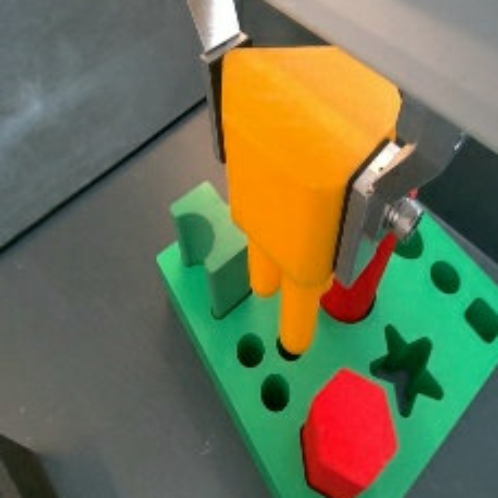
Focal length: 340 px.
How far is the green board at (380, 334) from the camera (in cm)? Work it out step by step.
Physical size: about 23.8 cm
Endpoints: (232, 412), (488, 278)
Size in pixels = sqrt((488 - 232)^2 + (412 - 278)^2) = 289 px
Distance = focal length * physical size / size in pixels = 340 * 23.8 / 289 = 28.0 cm
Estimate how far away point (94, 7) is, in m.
0.394
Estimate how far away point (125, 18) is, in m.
0.411
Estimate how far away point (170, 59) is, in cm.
44.1
